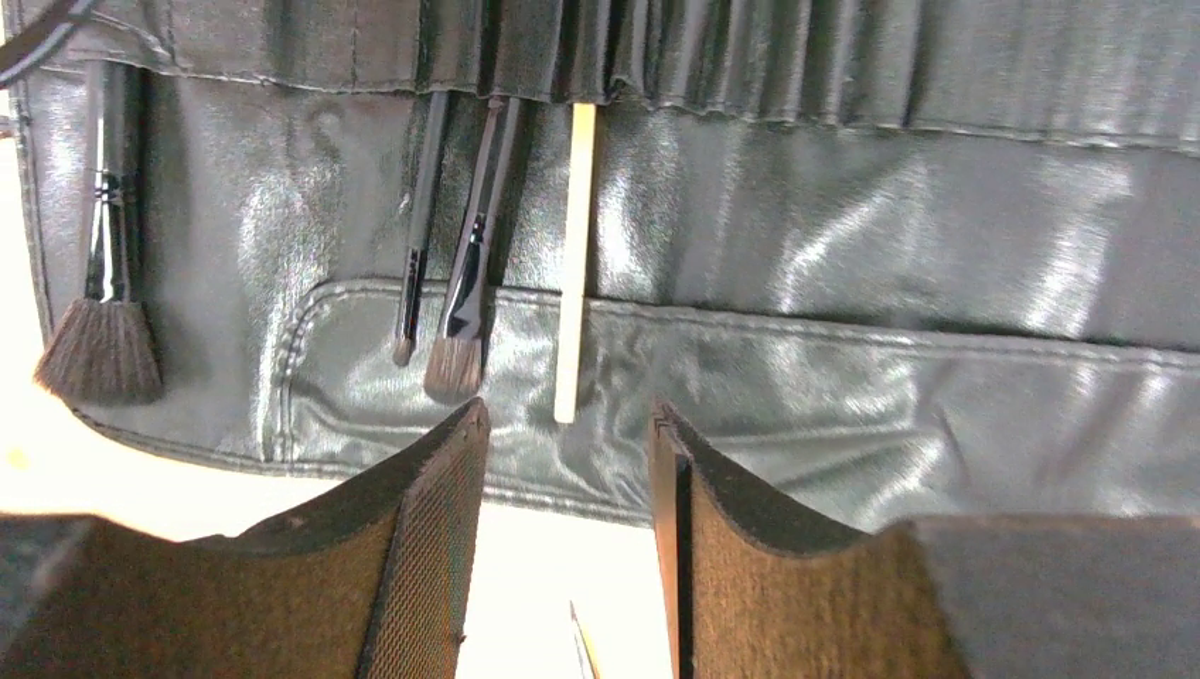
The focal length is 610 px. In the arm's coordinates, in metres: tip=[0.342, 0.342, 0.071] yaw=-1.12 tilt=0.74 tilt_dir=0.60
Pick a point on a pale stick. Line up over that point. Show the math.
Pale stick: pixel (573, 283)
Spot straight below the gripper: (598, 372)
Offset right in the image: about -0.008 m
Offset up in the image: about 0.029 m
Image right, in the arm's axes = (cos(yaw), sin(yaw)) = (cos(-1.12), sin(-1.12)) = (0.436, -0.900)
Image up, in the arm's axes = (-sin(yaw), cos(yaw)) = (0.900, 0.436)
Move = offset right * image right + offset up * image up = -0.008 * (0.436, -0.900) + 0.029 * (0.900, 0.436) = (0.023, 0.020) m
New position = tip + move = (0.342, 0.342) + (0.023, 0.020) = (0.365, 0.362) m
Length of the move = sqrt(0.023^2 + 0.020^2) = 0.030 m
Lined up before moving (within 0.02 m)? 0.030 >= 0.02, so no
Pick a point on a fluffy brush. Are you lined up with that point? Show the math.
Fluffy brush: pixel (99, 340)
Spot straight below the gripper: (598, 372)
Offset right in the image: about -0.178 m
Offset up in the image: about 0.009 m
Image right, in the arm's axes = (cos(yaw), sin(yaw)) = (cos(-1.12), sin(-1.12)) = (0.436, -0.900)
Image up, in the arm's axes = (-sin(yaw), cos(yaw)) = (0.900, 0.436)
Move = offset right * image right + offset up * image up = -0.178 * (0.436, -0.900) + 0.009 * (0.900, 0.436) = (-0.070, 0.164) m
New position = tip + move = (0.342, 0.342) + (-0.070, 0.164) = (0.272, 0.506) m
Length of the move = sqrt((-0.070)^2 + 0.164^2) = 0.178 m
Lined up (within 0.02 m)? 0.178 >= 0.02, so no
